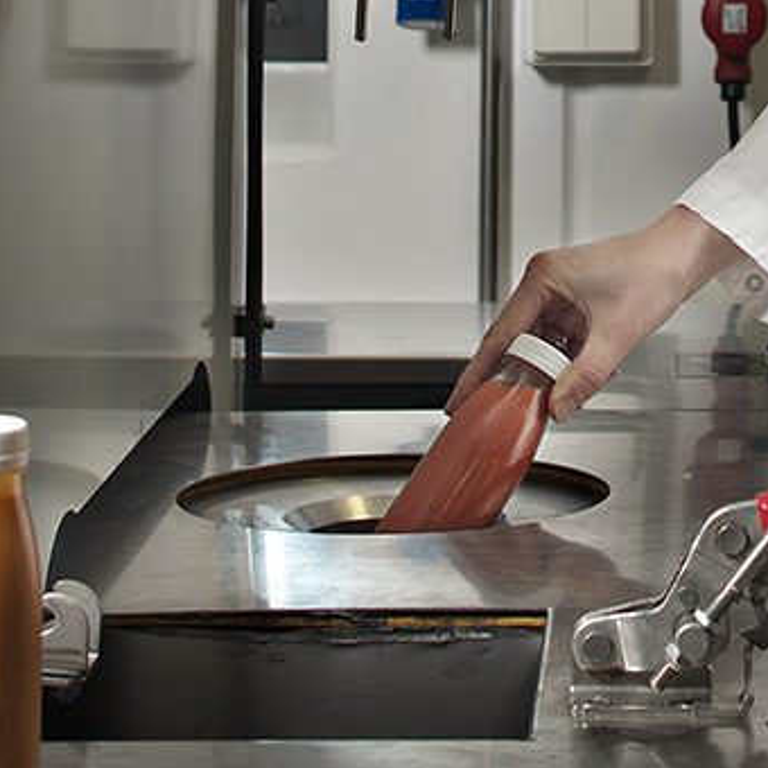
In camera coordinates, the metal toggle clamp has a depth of 1.44m.
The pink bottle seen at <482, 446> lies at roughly 1.95m from the camera.
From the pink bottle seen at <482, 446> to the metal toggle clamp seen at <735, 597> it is 0.51m.
